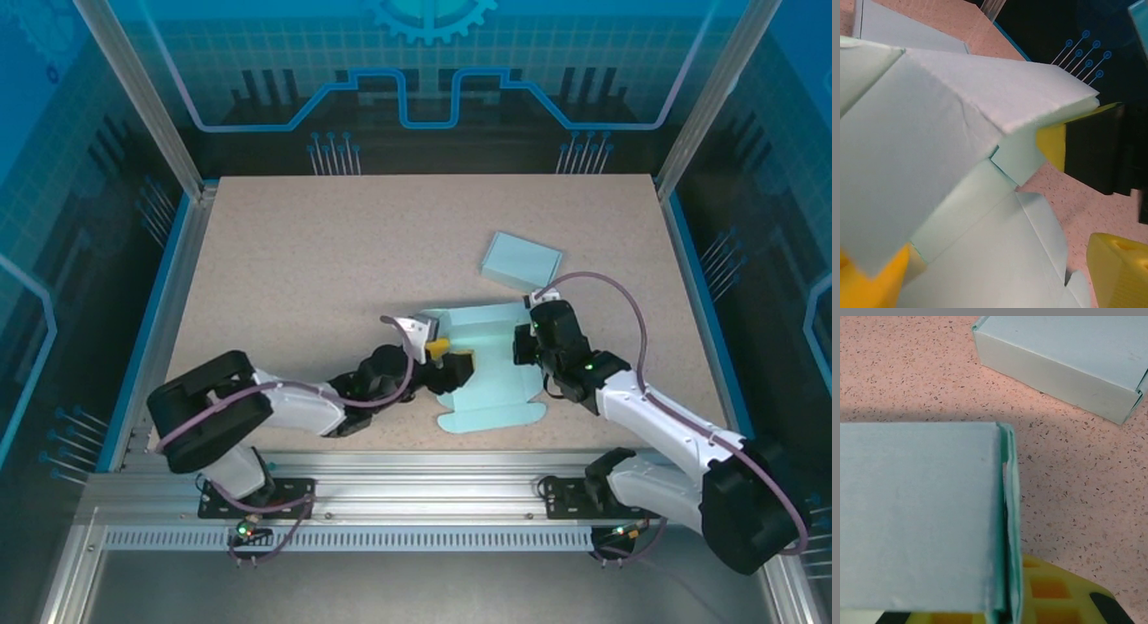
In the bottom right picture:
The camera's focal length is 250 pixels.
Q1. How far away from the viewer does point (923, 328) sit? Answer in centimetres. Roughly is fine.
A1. 29 centimetres.

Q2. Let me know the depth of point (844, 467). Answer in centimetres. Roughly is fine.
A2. 6 centimetres.

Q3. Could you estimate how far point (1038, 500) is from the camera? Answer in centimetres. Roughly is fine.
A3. 20 centimetres.

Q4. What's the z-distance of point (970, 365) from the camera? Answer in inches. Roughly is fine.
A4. 10 inches.

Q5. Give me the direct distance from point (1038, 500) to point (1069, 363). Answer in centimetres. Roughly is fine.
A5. 11 centimetres.

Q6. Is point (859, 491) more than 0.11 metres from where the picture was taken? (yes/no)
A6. No.

